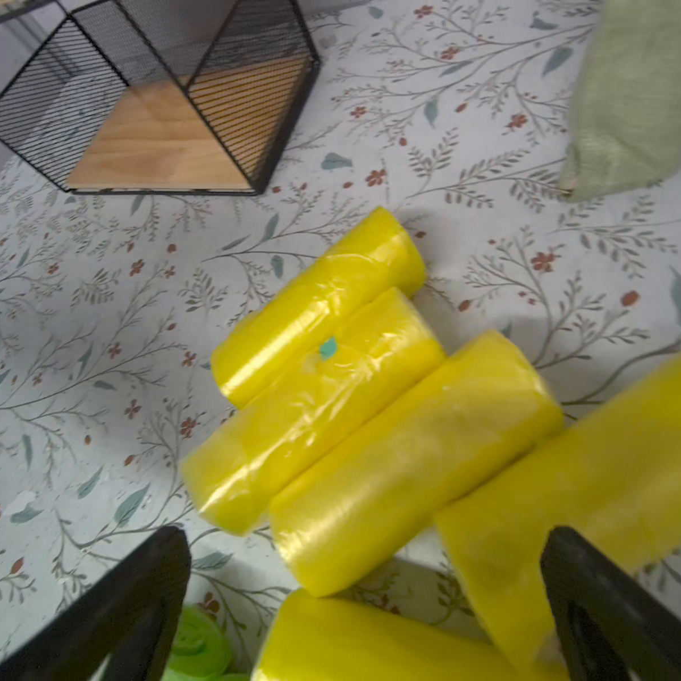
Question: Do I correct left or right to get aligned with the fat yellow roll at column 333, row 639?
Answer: Left, as far as I can tell.

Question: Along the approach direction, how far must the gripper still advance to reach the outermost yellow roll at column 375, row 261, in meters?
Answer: 0.146 m forward.

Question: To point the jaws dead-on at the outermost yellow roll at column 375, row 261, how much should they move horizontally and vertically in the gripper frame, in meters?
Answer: You'd move 0.004 m right and 0.026 m up.

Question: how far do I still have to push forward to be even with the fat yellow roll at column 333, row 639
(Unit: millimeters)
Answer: Close to 20 mm.

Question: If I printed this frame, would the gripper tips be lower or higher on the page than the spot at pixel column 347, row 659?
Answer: The gripper tips are higher in the frame.

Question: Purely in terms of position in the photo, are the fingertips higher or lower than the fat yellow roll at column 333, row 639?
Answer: The fingertips are higher in the photo.

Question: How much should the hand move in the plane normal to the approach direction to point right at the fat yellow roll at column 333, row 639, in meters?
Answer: The gripper should go 0.013 m left and 0.078 m down.

